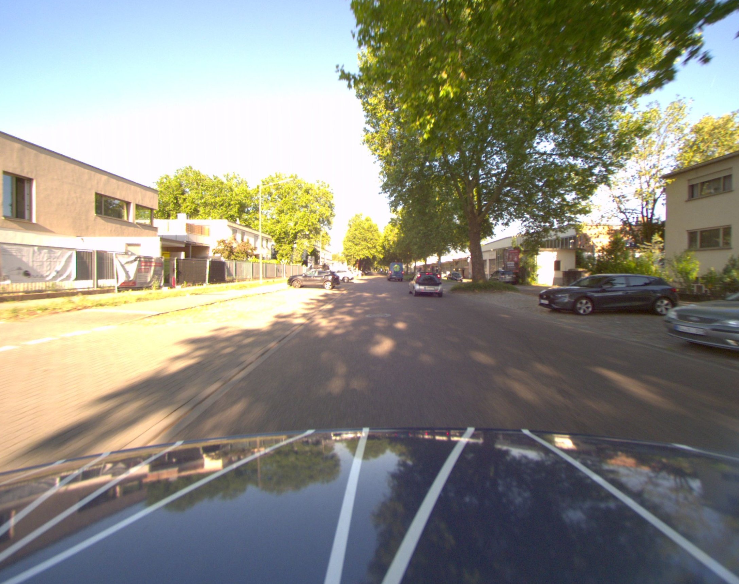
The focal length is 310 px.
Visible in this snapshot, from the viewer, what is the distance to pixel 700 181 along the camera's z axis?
19160mm

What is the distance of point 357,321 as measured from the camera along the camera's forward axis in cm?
1020

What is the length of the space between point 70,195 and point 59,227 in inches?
80.6

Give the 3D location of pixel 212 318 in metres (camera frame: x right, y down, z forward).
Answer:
(-5.07, 0.85, 9.98)

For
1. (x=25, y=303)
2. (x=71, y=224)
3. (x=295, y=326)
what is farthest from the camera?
(x=71, y=224)

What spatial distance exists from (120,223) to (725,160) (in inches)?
1498

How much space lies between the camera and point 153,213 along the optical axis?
24.7 meters

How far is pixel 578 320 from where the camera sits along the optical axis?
9.94m

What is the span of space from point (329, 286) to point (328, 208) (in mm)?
32366

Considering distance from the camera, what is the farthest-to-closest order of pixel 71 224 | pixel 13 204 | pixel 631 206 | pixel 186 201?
1. pixel 186 201
2. pixel 631 206
3. pixel 71 224
4. pixel 13 204

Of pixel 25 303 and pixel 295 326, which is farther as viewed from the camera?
pixel 25 303

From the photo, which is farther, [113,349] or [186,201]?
[186,201]

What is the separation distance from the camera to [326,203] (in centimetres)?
5541

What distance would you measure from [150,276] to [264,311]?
33.4ft

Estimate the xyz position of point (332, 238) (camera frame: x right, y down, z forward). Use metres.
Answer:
(-7.35, -10.34, 59.19)

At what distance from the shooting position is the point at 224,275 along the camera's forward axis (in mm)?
26368

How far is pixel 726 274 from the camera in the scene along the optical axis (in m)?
13.5

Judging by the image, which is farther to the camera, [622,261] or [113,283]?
[622,261]

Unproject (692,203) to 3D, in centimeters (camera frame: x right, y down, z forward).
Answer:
(2024, -561, 1941)

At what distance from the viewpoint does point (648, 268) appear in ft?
57.1

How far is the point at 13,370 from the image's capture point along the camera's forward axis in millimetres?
4880

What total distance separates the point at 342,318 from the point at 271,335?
327 cm

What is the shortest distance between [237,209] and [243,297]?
41649mm
